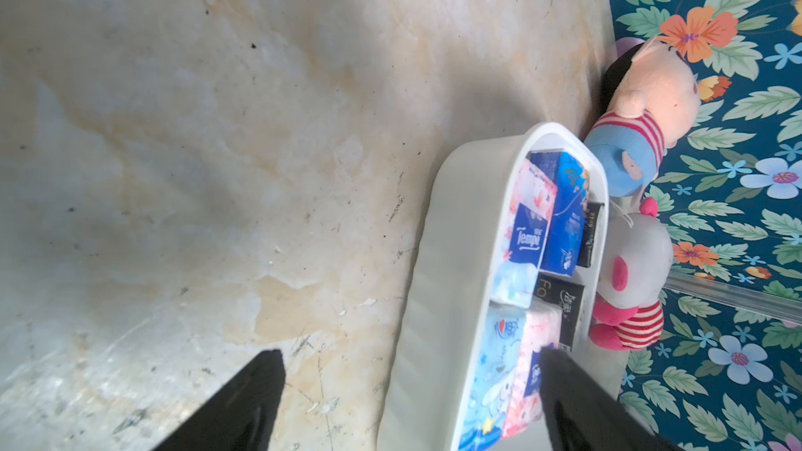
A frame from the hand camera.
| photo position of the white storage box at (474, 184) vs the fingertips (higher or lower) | higher |
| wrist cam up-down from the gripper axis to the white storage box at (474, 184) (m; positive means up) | +0.018 |
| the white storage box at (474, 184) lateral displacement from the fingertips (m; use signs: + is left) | -0.030 |
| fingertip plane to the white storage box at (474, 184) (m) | 0.086 |
